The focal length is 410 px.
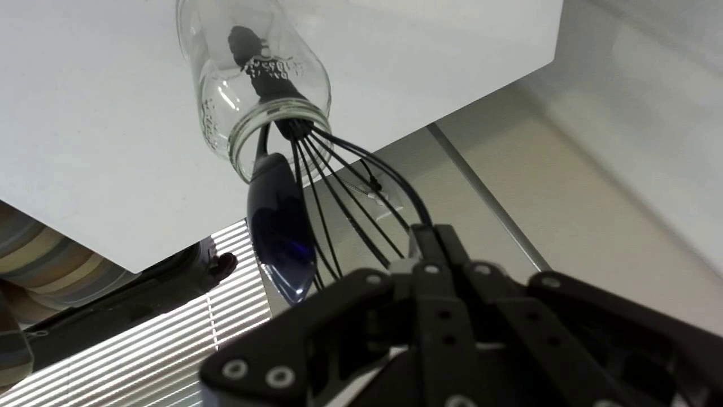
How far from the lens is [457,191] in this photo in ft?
3.216

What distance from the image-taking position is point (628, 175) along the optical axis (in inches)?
34.97

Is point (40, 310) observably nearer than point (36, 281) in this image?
No

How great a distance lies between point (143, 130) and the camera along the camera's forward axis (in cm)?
38.9

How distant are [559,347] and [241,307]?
3.278 feet

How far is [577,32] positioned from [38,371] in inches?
58.49

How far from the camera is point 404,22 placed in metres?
0.411

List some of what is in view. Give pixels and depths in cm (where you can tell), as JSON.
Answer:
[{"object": "whisk", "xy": [295, 128], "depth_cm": 22.1}, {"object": "dark spoon-like utensil", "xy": [279, 225]}]

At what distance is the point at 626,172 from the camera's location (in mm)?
892

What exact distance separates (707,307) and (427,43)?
29.00 inches

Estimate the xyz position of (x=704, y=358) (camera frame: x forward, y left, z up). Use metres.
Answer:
(0.090, -0.075, -0.033)

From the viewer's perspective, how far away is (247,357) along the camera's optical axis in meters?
0.088

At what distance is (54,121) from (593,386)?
422 mm

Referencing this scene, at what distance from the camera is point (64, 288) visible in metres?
0.577

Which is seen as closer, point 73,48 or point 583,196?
point 73,48

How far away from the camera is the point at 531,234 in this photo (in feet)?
2.960

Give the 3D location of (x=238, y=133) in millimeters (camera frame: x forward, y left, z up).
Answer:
(217, 64, 38)

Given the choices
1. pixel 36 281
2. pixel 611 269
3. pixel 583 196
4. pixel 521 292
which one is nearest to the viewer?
pixel 521 292
